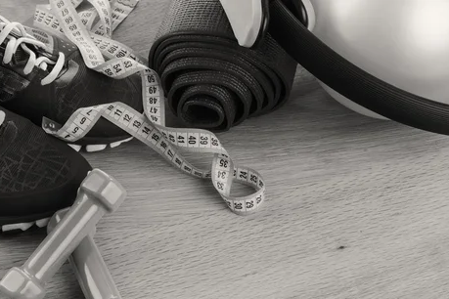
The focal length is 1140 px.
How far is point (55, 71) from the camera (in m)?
1.06
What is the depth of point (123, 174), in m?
1.08
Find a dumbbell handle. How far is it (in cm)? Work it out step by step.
Location: (65, 238)
Edges: (33, 275), (95, 202)
Apparent size = sqrt((95 - 33)^2 + (275 - 202)^2) = 96 px
Physical size: about 8.0 cm
Distance = focal length * physical size / apparent size = 1140 * 8.0 / 96 = 95.0 cm
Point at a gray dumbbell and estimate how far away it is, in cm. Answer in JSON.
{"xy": [63, 239], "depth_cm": 95.9}
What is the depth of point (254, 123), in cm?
113.8
